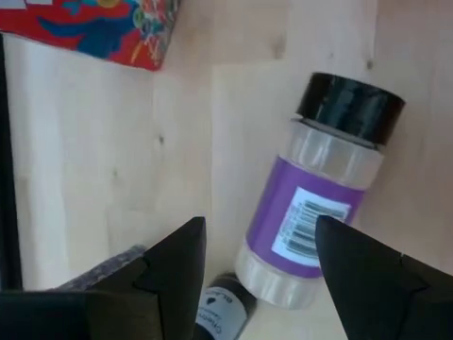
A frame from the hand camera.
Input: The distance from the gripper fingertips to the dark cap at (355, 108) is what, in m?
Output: The dark cap at (355, 108) is 0.061m away.
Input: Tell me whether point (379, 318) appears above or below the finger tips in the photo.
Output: Point (379, 318) appears below the finger tips in the photo.
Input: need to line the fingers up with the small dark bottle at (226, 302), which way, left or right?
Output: I'd say left.
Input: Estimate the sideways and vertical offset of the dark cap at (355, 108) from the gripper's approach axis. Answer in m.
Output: It's 0.040m to the right and 0.038m up.
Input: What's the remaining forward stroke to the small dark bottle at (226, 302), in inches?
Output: Still 1.6in.
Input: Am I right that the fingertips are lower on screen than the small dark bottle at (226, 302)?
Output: No.
